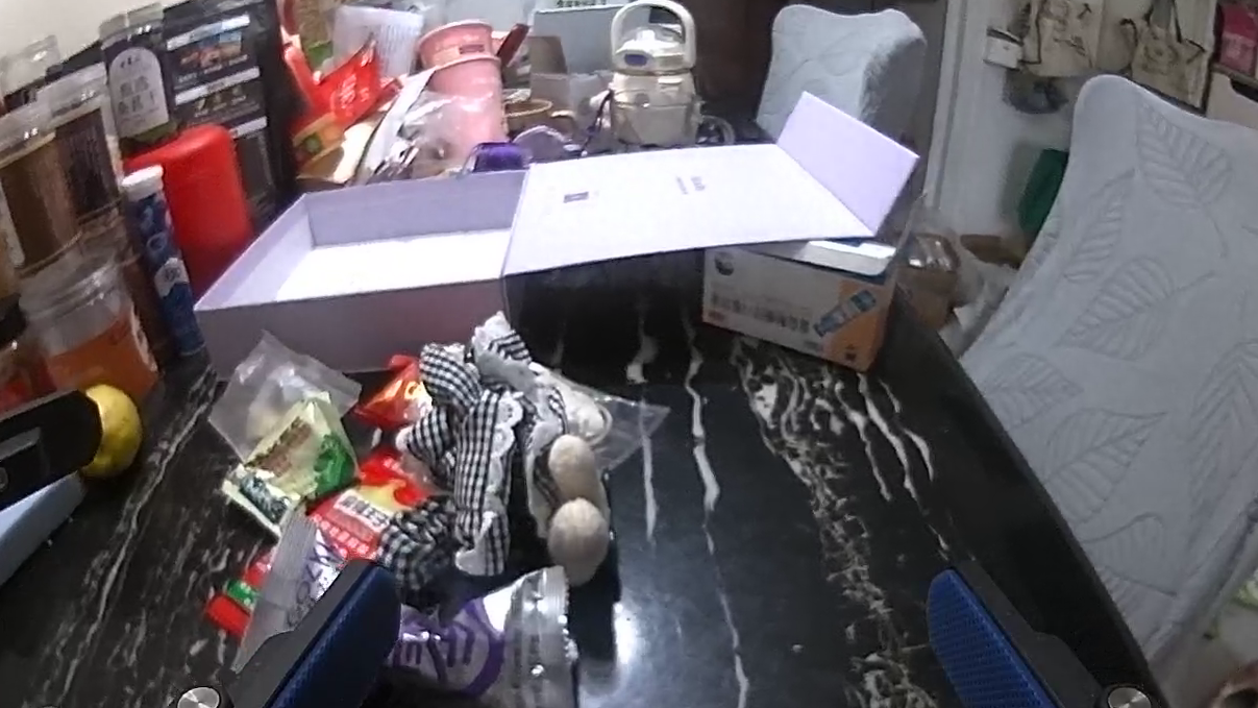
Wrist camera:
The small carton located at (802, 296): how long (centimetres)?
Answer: 12.1 centimetres.
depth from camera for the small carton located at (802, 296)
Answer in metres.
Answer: 0.384 metres.
